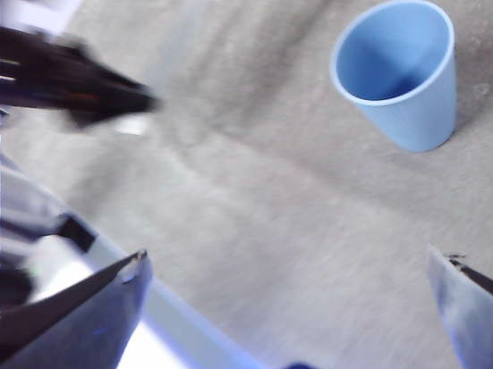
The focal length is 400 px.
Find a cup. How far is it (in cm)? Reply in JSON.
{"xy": [392, 63], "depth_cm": 33.7}
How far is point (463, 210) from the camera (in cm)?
31.8
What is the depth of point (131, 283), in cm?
11.2
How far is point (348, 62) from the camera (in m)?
0.304
